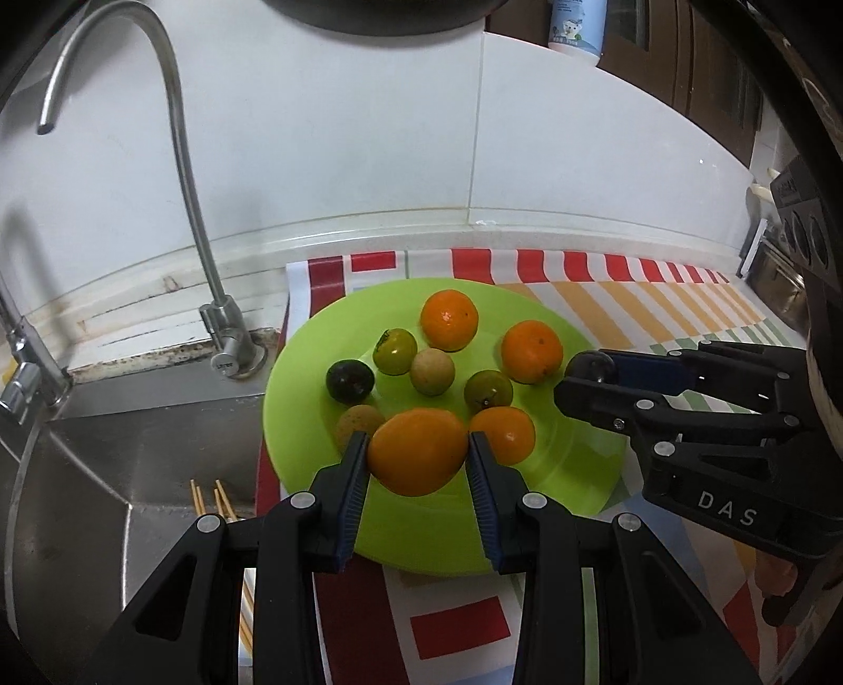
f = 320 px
Q1. Which of the smooth orange fruit at (420, 448) or the tap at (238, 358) could the wrist camera touch with a shorter straight move?
A1. the smooth orange fruit

Q2. Pulled directly away from the camera, would the smooth orange fruit at (420, 448) lead the way ahead of the big orange fruit at (531, 348)?
A2. no

Q3. To narrow the gap between the tap and the smooth orange fruit at (420, 448) by nudging only the smooth orange fruit at (420, 448), which side of the smooth orange fruit at (420, 448) do you touch, right or left, in the camera's view?
A3. right

Q4. Slicing the image top to bottom at a point between the tap and the smooth orange fruit at (420, 448), would the smooth orange fruit at (420, 448) be in the left or right half?
A4. right

